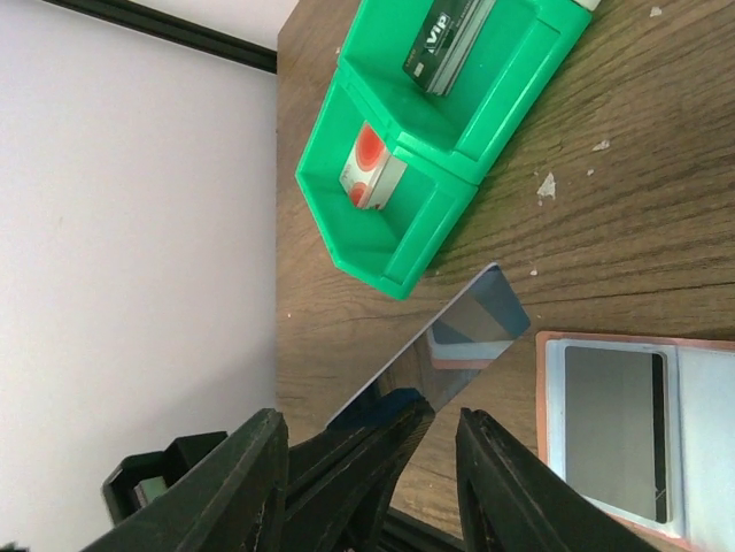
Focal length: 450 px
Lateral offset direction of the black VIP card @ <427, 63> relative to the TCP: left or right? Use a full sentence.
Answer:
Relative to the gripper, the black VIP card @ <427, 63> is on the right.
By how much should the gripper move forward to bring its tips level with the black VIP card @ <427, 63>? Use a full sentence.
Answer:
For the fingertips to be even with the black VIP card @ <427, 63>, the arm must advance 36.1 centimetres.
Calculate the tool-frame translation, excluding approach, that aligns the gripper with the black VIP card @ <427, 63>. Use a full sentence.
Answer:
To center the black VIP card @ <427, 63> on the tool axis, the gripper moves 4.8 centimetres right and 7.4 centimetres up.
